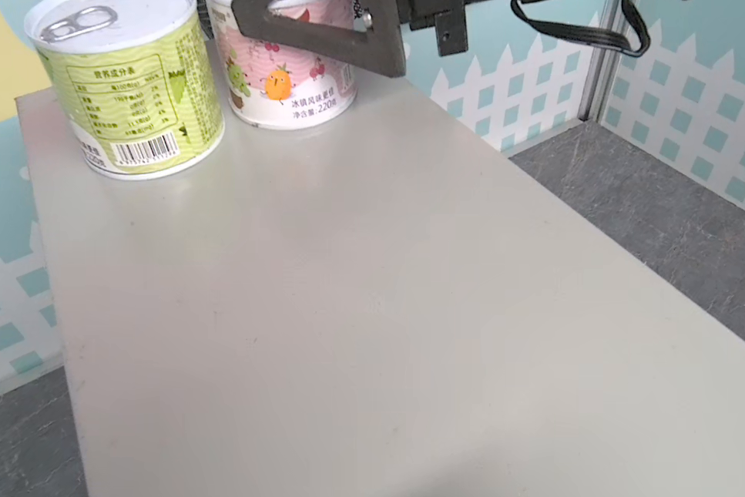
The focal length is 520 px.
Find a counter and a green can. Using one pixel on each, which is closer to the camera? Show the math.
Counter: at (377, 367), depth ~ 18.0 cm
Green can: at (131, 86), depth ~ 22.6 cm
Comparison: 18.0 < 22.6
Answer: counter
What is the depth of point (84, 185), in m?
0.258
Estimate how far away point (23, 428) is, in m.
0.574
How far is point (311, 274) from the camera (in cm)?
21.1
